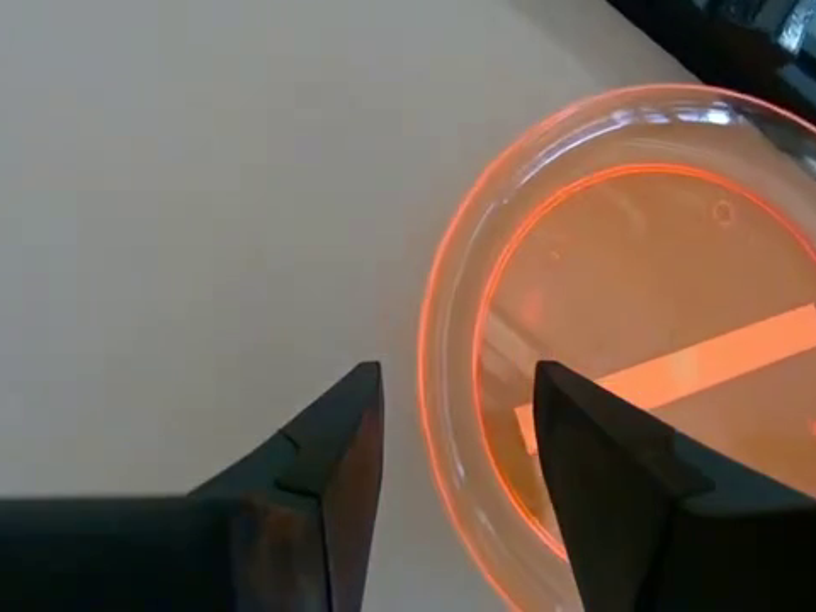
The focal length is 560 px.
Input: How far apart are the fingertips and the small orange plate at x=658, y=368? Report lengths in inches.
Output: 2.9
